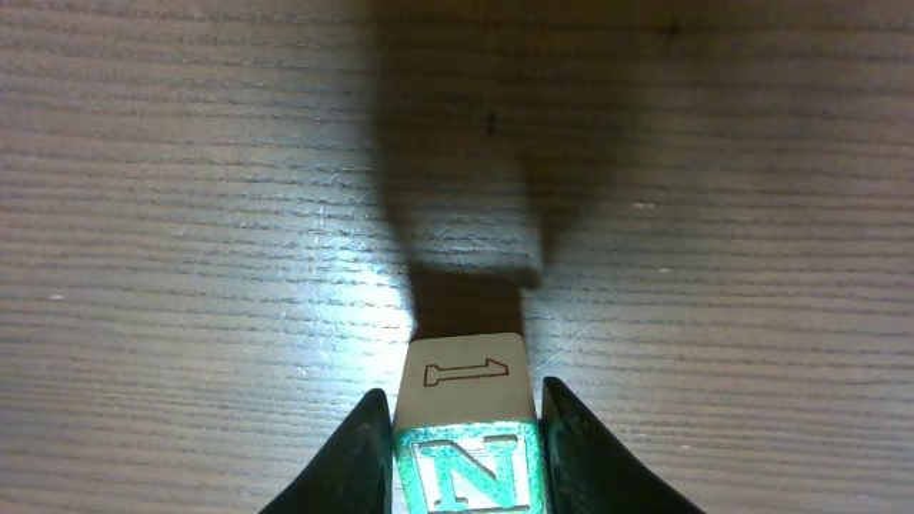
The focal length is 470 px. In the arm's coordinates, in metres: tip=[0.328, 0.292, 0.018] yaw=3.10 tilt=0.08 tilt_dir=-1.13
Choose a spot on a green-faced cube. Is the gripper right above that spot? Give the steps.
Green-faced cube: at (467, 450)
Going straight down, the gripper lands at: (451, 424)
Offset right in the picture ~ 0.004 m
Offset up in the picture ~ -0.001 m
Picture right, in the arm's axes = (cos(yaw), sin(yaw)) = (cos(3.10), sin(3.10)) = (-0.999, 0.042)
Picture up, in the arm's axes = (-sin(yaw), cos(yaw)) = (-0.042, -0.999)
Move = offset right * picture right + offset up * picture up = 0.004 * (-0.999, 0.042) + (-0.001) * (-0.042, -0.999) = (-0.004, 0.001) m
Target = tip + move = (0.328, 0.292) + (-0.004, 0.001) = (0.324, 0.293) m
Distance to move = sqrt((-0.004)**2 + 0.001**2) = 0.004 m
Lined up (within 0.02 m)? 0.004 < 0.02, so yes
